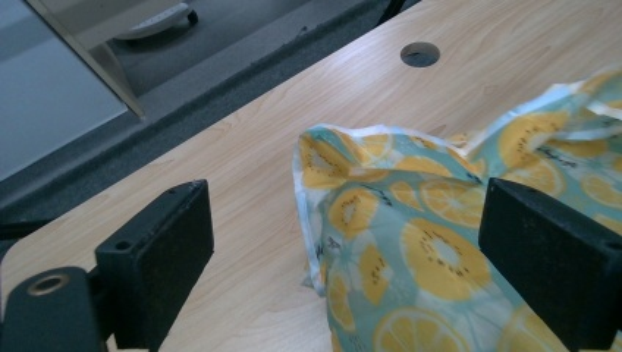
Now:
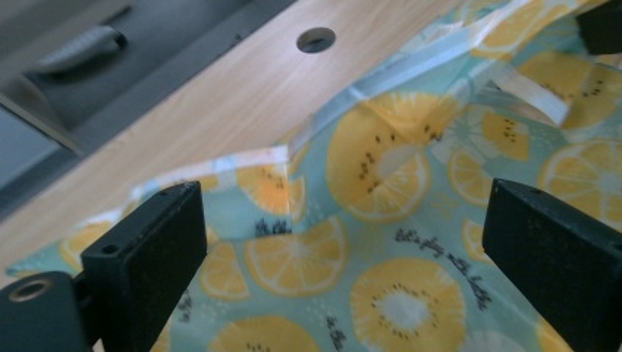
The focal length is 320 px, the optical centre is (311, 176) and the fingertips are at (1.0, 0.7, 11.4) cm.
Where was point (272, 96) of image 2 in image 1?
[376, 101]
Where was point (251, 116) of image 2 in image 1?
[355, 117]
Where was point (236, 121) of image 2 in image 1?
[340, 119]
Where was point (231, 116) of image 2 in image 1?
[335, 114]
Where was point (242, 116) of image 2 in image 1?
[346, 117]
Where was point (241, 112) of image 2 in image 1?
[345, 112]
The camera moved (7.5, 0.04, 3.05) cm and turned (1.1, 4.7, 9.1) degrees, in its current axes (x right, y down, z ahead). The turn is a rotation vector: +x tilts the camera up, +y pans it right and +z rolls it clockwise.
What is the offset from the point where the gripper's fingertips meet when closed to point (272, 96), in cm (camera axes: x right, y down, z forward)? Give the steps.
Match in image 1: (376, 101)
Lens distortion: small
Without the rotation = (376, 101) rotated by (-1.1, -4.7, -9.1) degrees = (337, 101)
Parallax in x = 337 - 272 = 65 px
Pixels from centre = 337 - 311 = 26 px
Depth = (focal length * move right - pixels from centre * move ahead) / parallax = (320 * 7.5 - 26 * 3.05) / 65 = (2400 - 79.3) / 65 = 2320.7 / 65 = 35.7 cm
Right of the camera = (x - centre x) * depth / focal length = (272 - 311) * 35.7 / 320 = -4.4 cm
Down from the camera = (y - centre y) * depth / focal length = (96 - 176) * 35.7 / 320 = -8.9 cm
Offset = (right, down, depth) - fingertips = (-4.4, -8.9, 35.7) - (1.0, 0.7, 11.4) = (-5.4, -9.6, 24.3) cm
Between the fingers? no
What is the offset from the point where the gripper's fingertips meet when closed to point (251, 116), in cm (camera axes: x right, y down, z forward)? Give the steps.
Match in image 1: (355, 117)
Lens distortion: small
Without the rotation = (355, 117) rotated by (-1.1, -4.7, -9.1) degrees = (319, 120)
Parallax in x = 319 - 251 = 68 px
Pixels from centre = 319 - 311 = 8 px
Depth = (focal length * move right - pixels from centre * move ahead) / parallax = (320 * 7.5 - 8 * 3.05) / 68 = (2400 - 24.4) / 68 = 2375.6 / 68 = 34.9 cm
Right of the camera = (x - centre x) * depth / focal length = (251 - 311) * 34.9 / 320 = -6.5 cm
Down from the camera = (y - centre y) * depth / focal length = (116 - 176) * 34.9 / 320 = -6.5 cm
Offset = (right, down, depth) - fingertips = (-6.5, -6.5, 34.9) - (1.0, 0.7, 11.4) = (-7.5, -7.2, 23.5) cm
Between the fingers? no
